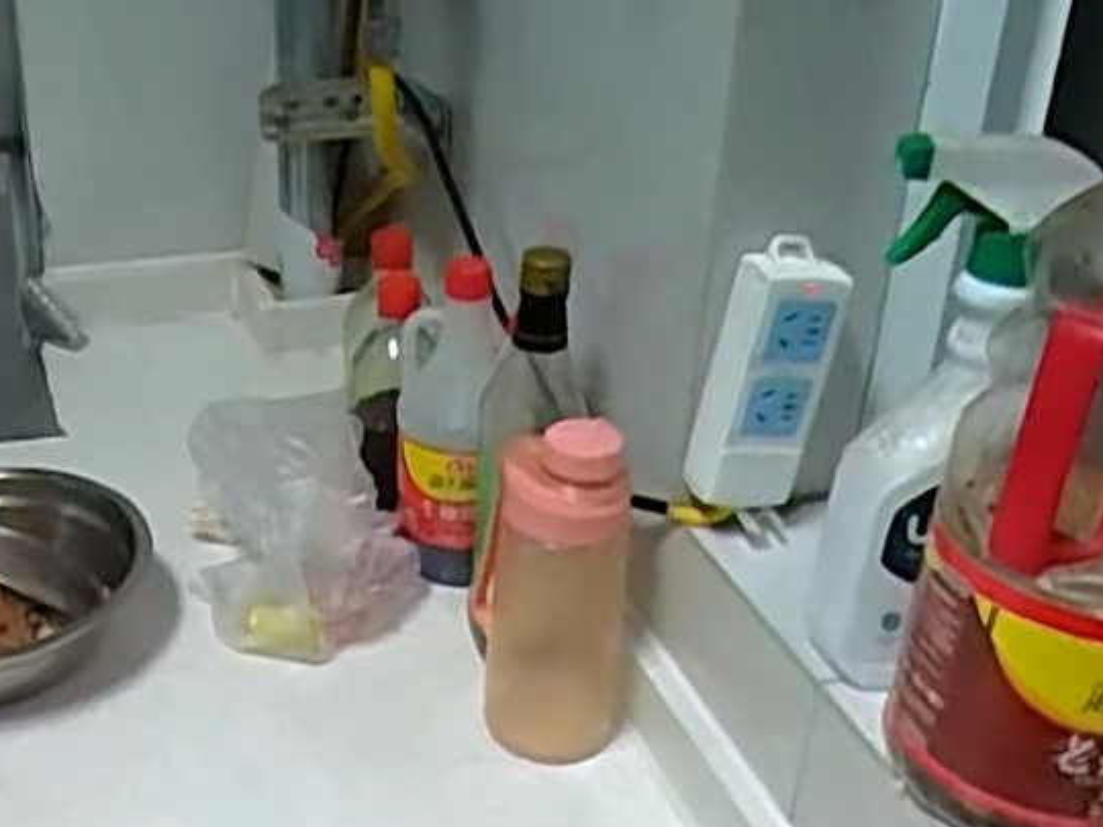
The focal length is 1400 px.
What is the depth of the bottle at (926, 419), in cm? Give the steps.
Edges: (1033, 133), (816, 651)
Real size: about 24.6 cm
Size in the image = sqrt((1033 - 816)^2 + (651 - 133)^2) = 562 px
Distance from the camera = focal length * real size / size in the image = 1400 * 24.6 / 562 = 61.3 cm
